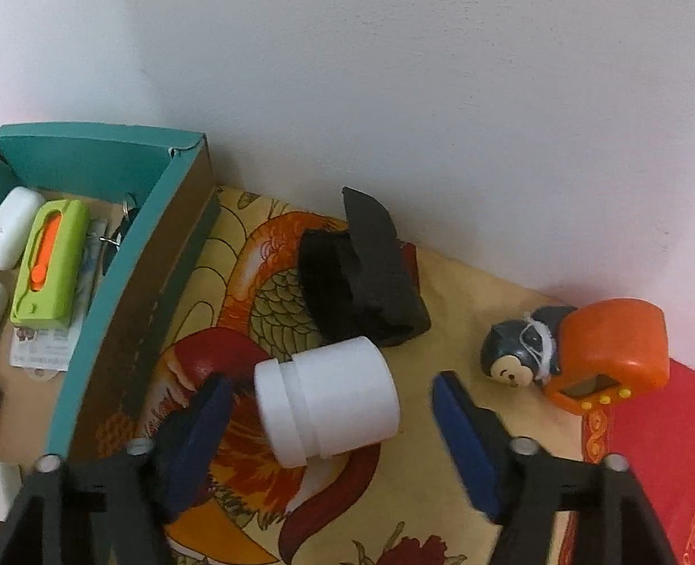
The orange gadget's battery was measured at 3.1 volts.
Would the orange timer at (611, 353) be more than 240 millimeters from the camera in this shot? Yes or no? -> no
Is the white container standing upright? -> No, it is lying on its side.
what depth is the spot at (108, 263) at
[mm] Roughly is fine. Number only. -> 147
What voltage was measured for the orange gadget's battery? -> It was measured at 3.1 volts.
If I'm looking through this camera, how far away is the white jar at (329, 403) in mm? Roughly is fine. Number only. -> 106
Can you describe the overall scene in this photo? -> Several objects rest on a surface with a colorful printed pattern next to a pale wall, including a white container lying on its side, a black rolled item and an orange gadget with a small character figure attached. A teal-edged open box holding assorted small items is on the left. Dark gripper fingers reach in from the bottom of the view.
